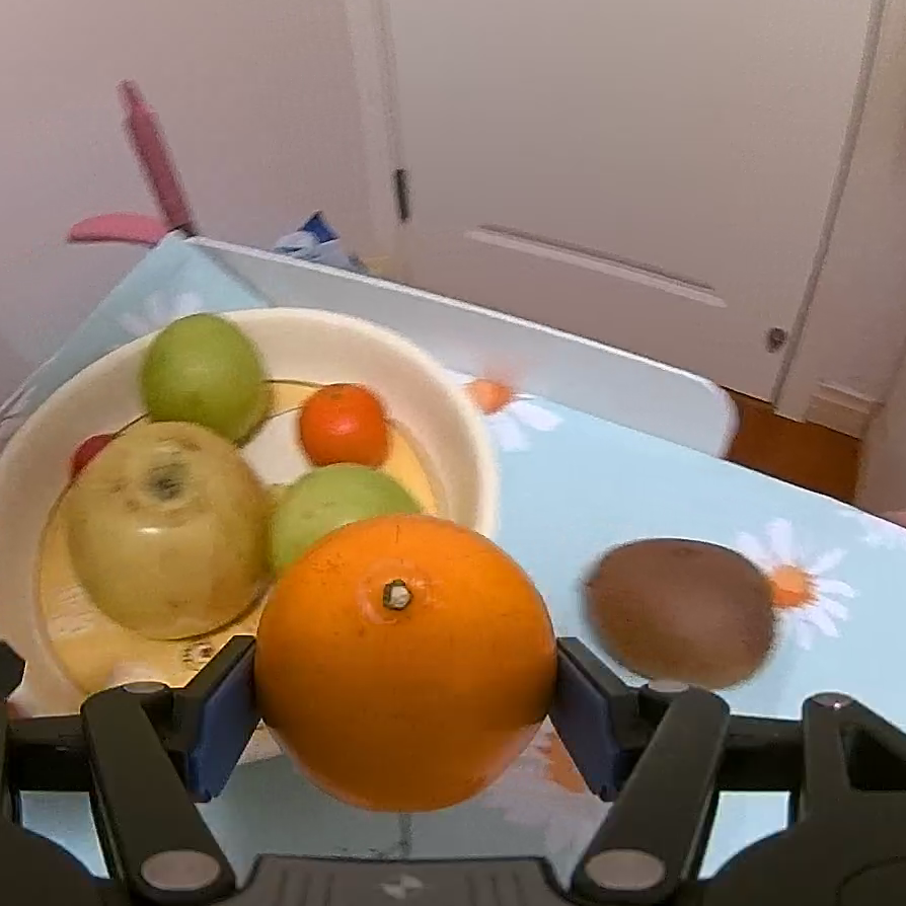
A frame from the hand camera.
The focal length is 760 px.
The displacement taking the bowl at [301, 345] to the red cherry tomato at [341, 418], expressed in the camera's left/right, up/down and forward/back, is 2.1 centimeters right, 3.5 centimeters down and 4.1 centimeters back.
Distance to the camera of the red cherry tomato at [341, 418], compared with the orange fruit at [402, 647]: farther.
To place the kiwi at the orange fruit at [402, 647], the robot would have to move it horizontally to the left in the image.
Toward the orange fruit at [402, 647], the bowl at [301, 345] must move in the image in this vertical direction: down.
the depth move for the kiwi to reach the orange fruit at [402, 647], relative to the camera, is closer
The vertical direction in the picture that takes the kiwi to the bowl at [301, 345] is up.
